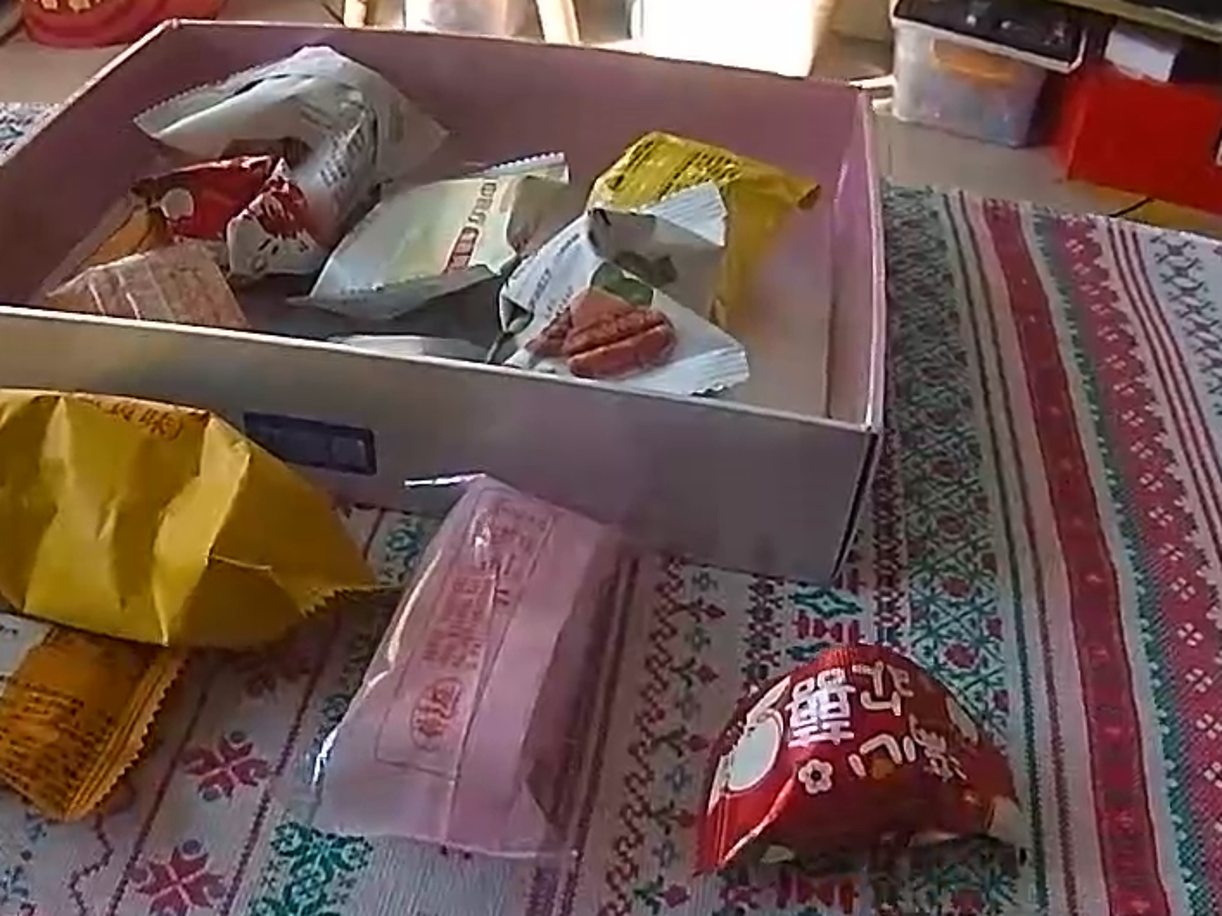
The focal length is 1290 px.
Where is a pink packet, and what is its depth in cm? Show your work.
Position in the image: (455, 745)
Opposite edges: (380, 648), (586, 690)
Apparent span = sqrt((586 - 380)^2 + (690 - 648)^2) = 210 px
Real span ≈ 4.0 cm
Depth = focal length * real span / apparent span = 1290 * 4.0 / 210 = 24.6 cm
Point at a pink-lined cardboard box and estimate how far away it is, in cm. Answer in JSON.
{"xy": [752, 479], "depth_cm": 27.1}
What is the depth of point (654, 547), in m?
0.29
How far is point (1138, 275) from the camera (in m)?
0.39
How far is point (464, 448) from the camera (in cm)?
28.3
